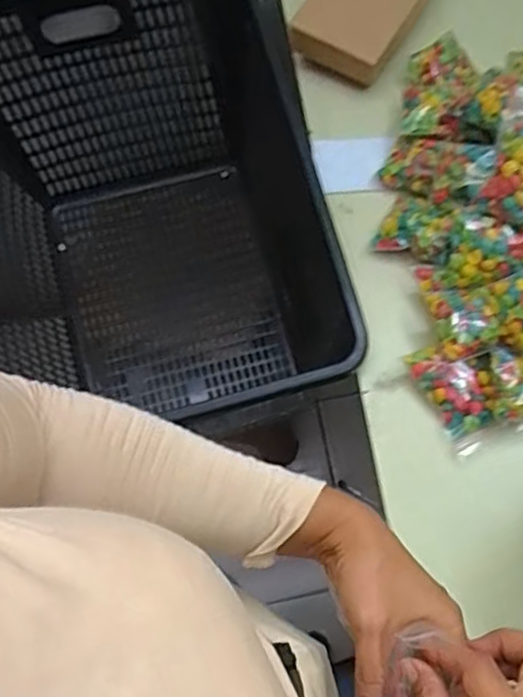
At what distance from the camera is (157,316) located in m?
1.09

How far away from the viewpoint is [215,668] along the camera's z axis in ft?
0.85

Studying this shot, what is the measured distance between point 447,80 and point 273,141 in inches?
14.32

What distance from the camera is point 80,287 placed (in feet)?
3.68

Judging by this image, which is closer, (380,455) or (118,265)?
(380,455)

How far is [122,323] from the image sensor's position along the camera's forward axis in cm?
109.0

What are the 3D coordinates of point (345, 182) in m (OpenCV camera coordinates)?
(0.100, -0.187, 0.814)

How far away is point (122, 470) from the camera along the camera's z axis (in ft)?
1.38

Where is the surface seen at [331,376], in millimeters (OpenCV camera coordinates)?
(72, 29, 690)

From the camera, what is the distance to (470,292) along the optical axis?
679mm

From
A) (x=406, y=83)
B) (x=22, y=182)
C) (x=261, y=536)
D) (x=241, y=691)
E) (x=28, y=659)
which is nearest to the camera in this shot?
(x=28, y=659)

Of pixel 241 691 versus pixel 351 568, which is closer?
pixel 241 691

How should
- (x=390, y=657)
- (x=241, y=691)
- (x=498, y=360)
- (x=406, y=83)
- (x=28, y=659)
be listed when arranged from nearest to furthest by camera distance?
1. (x=28, y=659)
2. (x=241, y=691)
3. (x=390, y=657)
4. (x=498, y=360)
5. (x=406, y=83)

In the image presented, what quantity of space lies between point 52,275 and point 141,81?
319mm

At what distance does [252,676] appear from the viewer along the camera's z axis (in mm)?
269

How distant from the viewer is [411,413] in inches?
26.93

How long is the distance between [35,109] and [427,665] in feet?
3.01

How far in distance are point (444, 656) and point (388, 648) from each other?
34 mm

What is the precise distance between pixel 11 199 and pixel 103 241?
0.14 meters

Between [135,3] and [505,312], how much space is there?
0.63 m

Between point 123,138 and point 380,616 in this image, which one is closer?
point 380,616

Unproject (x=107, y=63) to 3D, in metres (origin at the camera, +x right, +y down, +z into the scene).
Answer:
(-0.198, -0.373, 1.013)

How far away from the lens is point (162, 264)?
112.8 cm
